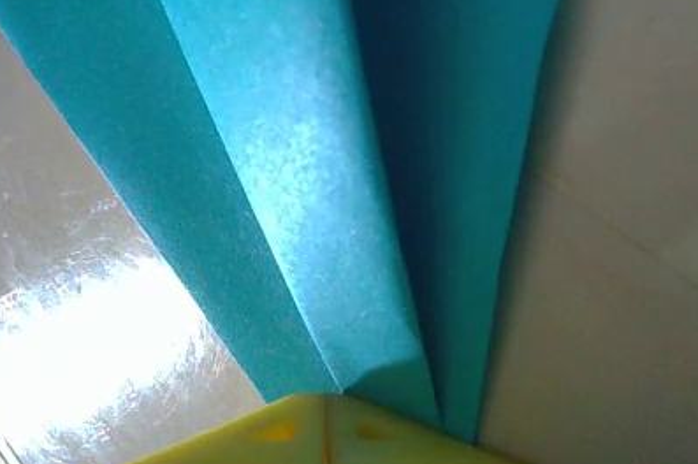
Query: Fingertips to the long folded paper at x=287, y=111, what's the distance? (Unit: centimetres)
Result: 4.8 centimetres
